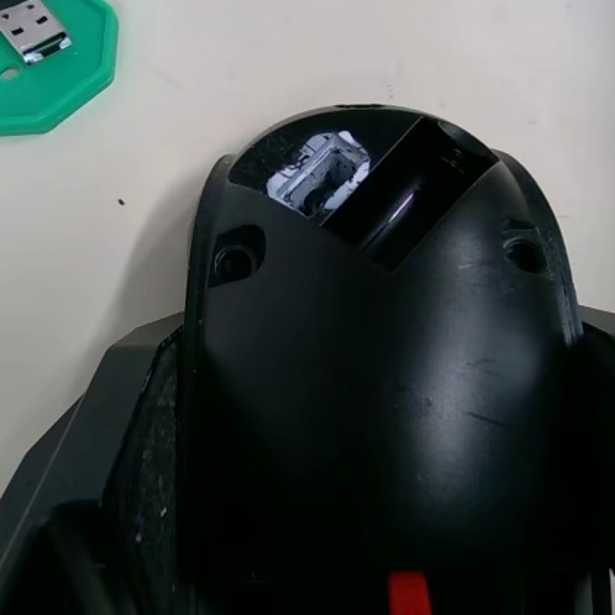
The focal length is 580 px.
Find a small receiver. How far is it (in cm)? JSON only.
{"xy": [25, 22], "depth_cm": 13.7}
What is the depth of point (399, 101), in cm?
13.8
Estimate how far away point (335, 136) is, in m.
0.097
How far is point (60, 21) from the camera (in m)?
0.141
